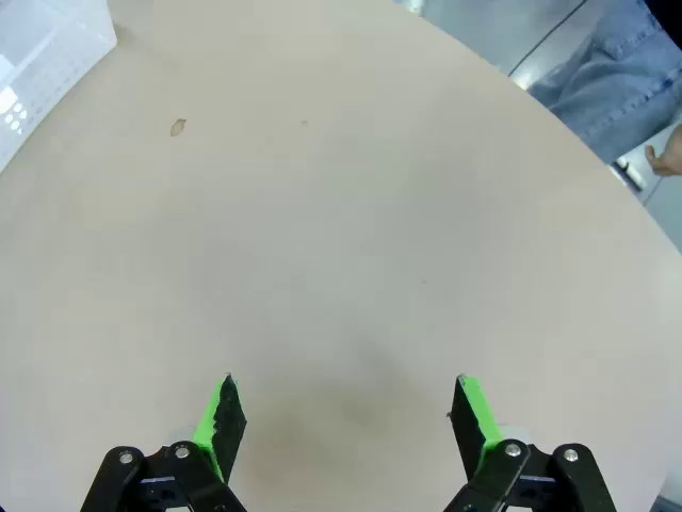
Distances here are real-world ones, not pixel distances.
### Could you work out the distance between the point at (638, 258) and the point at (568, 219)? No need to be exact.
I'd say 10 cm.

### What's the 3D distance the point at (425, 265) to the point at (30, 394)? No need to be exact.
It's about 31 cm.

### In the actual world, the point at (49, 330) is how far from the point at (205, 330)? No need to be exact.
Best guess: 12 cm.

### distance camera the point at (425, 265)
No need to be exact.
It's 27 cm away.

